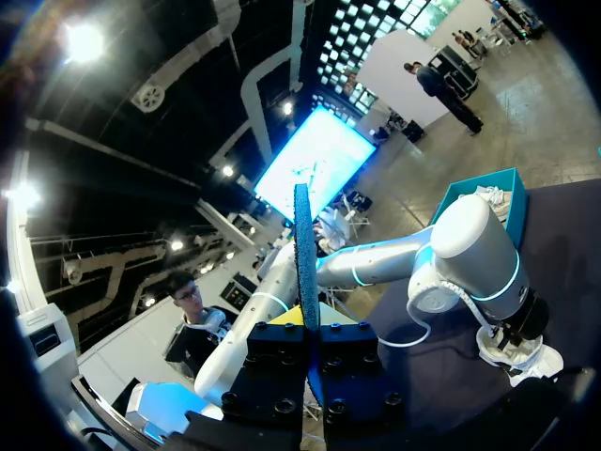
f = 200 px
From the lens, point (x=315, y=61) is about 488.5 cm away.
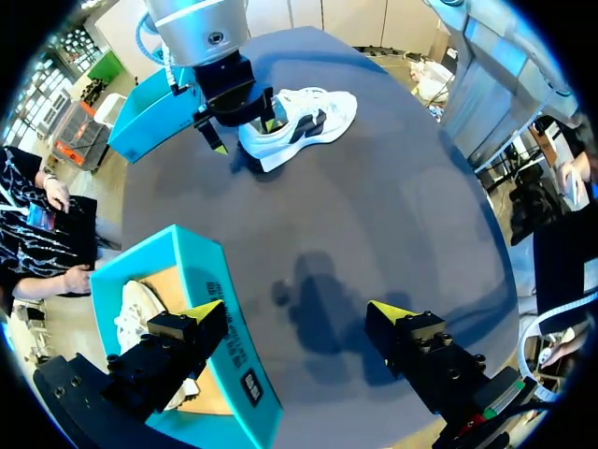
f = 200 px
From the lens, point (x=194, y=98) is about 45.8 cm away.
